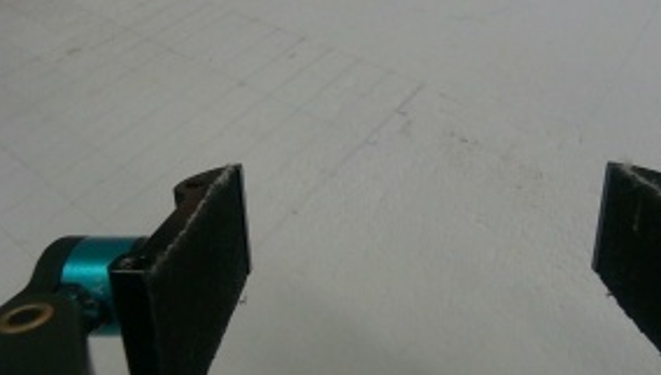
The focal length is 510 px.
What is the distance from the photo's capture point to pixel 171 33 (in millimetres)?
298

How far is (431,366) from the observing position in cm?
15.1

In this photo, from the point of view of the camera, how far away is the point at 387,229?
187 millimetres

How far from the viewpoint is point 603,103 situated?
8.71 inches

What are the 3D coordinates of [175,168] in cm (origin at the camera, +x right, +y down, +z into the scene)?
(-6.5, -0.8, 22.1)

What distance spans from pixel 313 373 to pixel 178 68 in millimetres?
184

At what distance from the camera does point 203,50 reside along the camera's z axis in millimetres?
283

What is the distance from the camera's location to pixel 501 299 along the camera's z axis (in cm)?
16.3

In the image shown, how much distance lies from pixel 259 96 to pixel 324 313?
12.2 cm

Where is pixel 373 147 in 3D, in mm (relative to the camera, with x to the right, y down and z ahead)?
(19, -17, 217)

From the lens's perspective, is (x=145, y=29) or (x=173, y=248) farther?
(x=145, y=29)

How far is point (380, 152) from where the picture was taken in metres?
0.215

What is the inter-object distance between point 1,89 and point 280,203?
0.179m

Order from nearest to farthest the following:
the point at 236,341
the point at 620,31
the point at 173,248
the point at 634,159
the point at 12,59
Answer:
1. the point at 173,248
2. the point at 236,341
3. the point at 634,159
4. the point at 620,31
5. the point at 12,59

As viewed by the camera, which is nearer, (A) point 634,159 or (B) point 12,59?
(A) point 634,159

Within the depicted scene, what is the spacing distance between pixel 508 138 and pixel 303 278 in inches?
4.19

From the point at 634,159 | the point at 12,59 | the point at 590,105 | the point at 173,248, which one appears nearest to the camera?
the point at 173,248

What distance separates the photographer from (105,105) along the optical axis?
10.09 inches

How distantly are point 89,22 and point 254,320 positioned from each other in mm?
240

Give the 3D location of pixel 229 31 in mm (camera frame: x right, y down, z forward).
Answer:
(-58, -90, 293)

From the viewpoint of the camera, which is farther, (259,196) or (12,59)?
(12,59)

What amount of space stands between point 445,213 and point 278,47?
5.60 inches

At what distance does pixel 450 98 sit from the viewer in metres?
0.234
